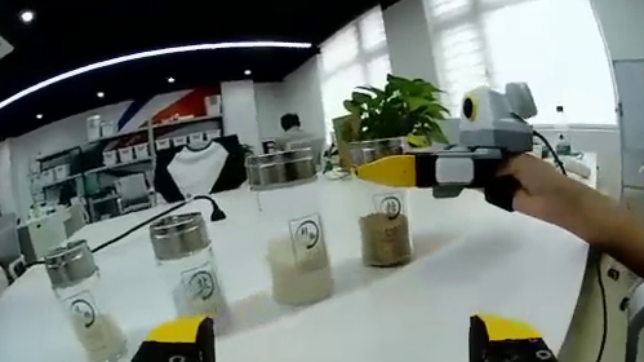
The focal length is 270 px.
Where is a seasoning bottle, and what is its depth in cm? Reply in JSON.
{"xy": [281, 177], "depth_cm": 19.0}
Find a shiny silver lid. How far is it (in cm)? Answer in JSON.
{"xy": [178, 235], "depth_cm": 15.4}
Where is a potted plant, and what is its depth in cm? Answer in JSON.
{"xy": [396, 113], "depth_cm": 86.8}
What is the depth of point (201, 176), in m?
1.131
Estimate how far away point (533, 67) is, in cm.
161.4
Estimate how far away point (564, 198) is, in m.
0.197
